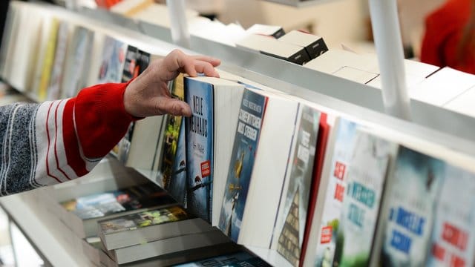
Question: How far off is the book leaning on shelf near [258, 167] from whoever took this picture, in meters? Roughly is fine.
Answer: 1.3 m

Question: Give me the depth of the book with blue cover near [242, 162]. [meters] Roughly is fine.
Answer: 1.4 m

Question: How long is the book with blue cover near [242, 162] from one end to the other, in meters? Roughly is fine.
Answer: 0.2 m

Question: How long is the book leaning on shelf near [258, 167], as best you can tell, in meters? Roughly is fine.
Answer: 0.2 m

